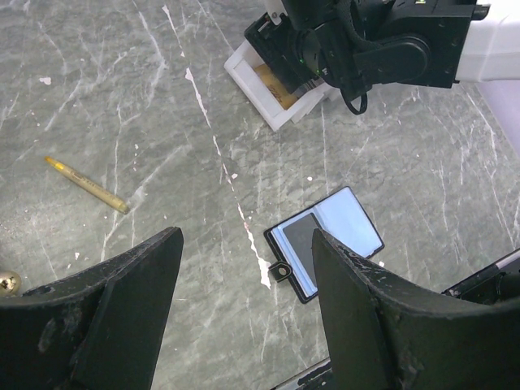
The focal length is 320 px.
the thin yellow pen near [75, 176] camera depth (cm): 35.7
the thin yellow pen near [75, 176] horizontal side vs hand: left
